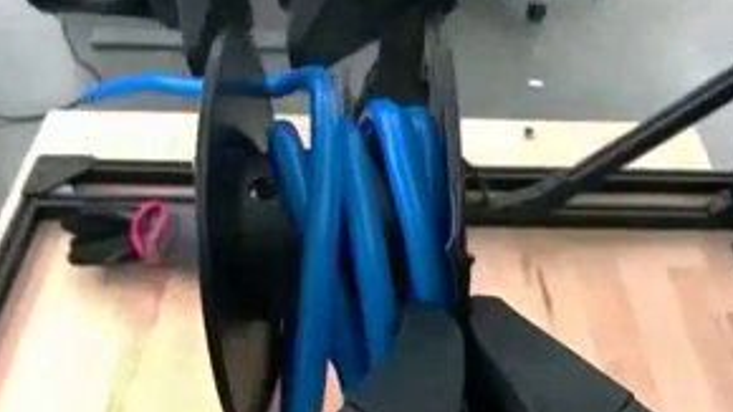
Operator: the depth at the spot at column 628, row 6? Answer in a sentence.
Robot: From the viewpoint of this photo, the spot at column 628, row 6 is 266.9 centimeters away.
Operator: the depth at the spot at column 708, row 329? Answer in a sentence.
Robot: From the viewpoint of this photo, the spot at column 708, row 329 is 74.7 centimeters away.
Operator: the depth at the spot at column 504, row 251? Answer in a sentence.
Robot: From the viewpoint of this photo, the spot at column 504, row 251 is 81.7 centimeters away.
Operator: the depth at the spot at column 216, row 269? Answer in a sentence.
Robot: From the viewpoint of this photo, the spot at column 216, row 269 is 11.9 centimeters away.
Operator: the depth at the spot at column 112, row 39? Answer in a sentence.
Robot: From the viewpoint of this photo, the spot at column 112, row 39 is 251.6 centimeters away.
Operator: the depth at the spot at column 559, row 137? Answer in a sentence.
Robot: From the viewpoint of this photo, the spot at column 559, row 137 is 94.0 centimeters away.
